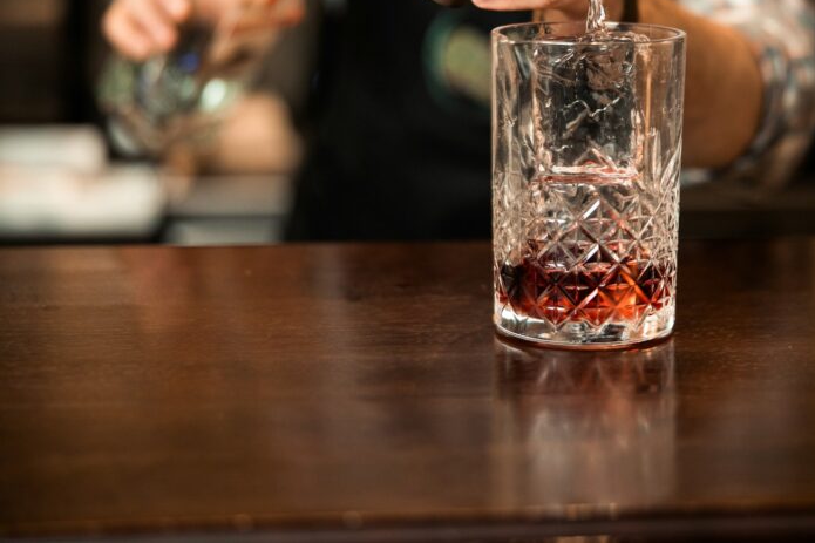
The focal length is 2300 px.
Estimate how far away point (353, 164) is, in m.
1.651
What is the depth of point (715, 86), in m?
1.289
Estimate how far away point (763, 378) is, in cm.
100.8
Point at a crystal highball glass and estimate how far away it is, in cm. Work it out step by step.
Position in the image: (586, 182)
Edges: (582, 24), (584, 345)
Span in the image = sqrt((584 - 582)**2 + (345 - 24)**2) = 321 px
Physical span ~ 14.5 cm
Distance = focal length * physical span / span in the image = 2300 * 14.5 / 321 = 103.9 cm
